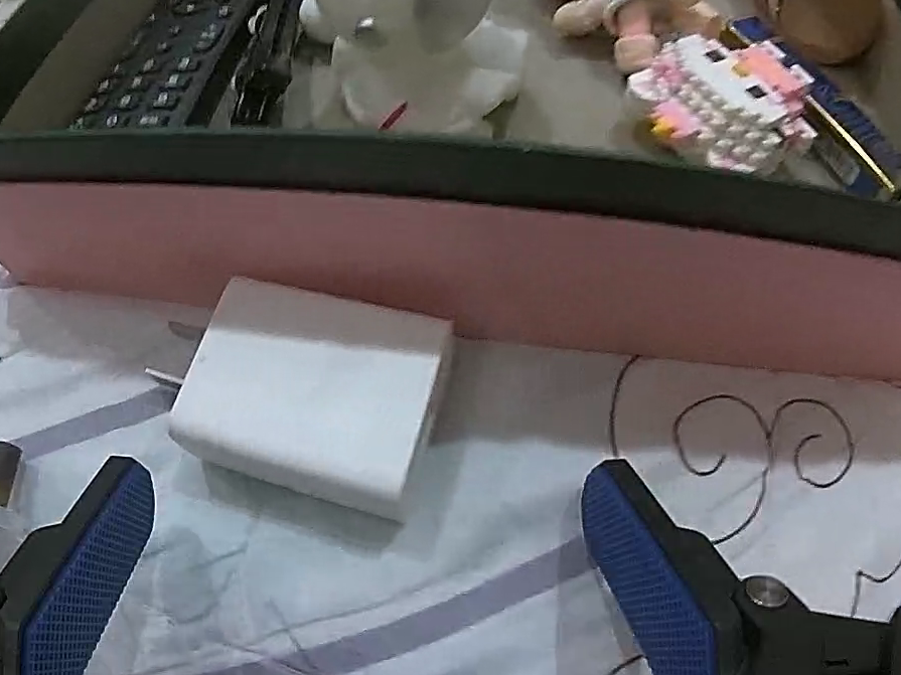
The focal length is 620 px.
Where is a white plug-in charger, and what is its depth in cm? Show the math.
Location: (305, 392)
Endpoints: (196, 354), (431, 424)
Apparent size = sqrt((431 - 196)^2 + (424 - 354)^2) = 245 px
True size ≈ 4.8 cm
Distance = focal length * true size / apparent size = 620 * 4.8 / 245 = 12.1 cm
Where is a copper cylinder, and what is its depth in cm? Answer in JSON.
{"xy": [826, 6], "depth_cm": 15.2}
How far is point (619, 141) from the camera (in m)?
0.159
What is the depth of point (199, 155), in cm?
10.5
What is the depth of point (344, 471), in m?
0.109
